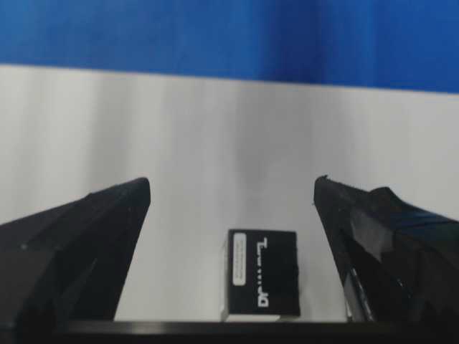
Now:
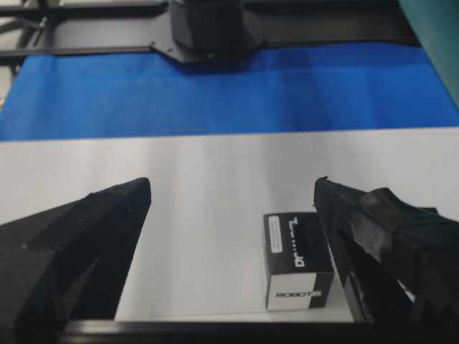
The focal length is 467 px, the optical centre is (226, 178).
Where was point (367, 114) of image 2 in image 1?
[366, 43]
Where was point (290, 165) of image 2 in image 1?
[268, 131]
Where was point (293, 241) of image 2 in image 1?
[259, 272]
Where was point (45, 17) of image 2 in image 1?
out of view
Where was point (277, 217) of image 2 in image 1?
[244, 235]
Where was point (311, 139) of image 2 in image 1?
[297, 95]
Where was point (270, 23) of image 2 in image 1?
out of view
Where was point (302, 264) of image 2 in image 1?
[265, 304]
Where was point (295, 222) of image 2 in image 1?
[264, 244]
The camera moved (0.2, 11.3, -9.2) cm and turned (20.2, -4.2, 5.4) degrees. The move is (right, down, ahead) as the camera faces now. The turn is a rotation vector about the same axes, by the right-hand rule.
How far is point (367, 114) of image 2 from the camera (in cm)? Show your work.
Same point in image 1: (366, 43)
Lens distortion: small
Without the rotation = (366, 43) rotated by (-20.2, 4.2, -5.4) degrees = (392, 196)
Disparity in y = 196 - 114 = 82 px
Pixels from centre = 196 - 178 = 18 px
Depth = (focal length * move down - pixels from centre * move ahead) / disparity = (467 * 11.3 - 18 * (-9.2)) / 82 = (5277.1 - (-165.6)) / 82 = 5442.7 / 82 = 66.4 cm
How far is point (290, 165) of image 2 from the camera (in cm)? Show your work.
Same point in image 1: (268, 131)
Lens distortion: small
Without the rotation = (268, 131) rotated by (-20.2, 4.2, -5.4) degrees = (308, 293)
Disparity in y = 293 - 165 = 128 px
Pixels from centre = 293 - 178 = 115 px
Depth = (focal length * move down - pixels from centre * move ahead) / disparity = (467 * 11.3 - 115 * (-9.2)) / 128 = (5277.1 - (-1058)) / 128 = 6335.1 / 128 = 49.5 cm
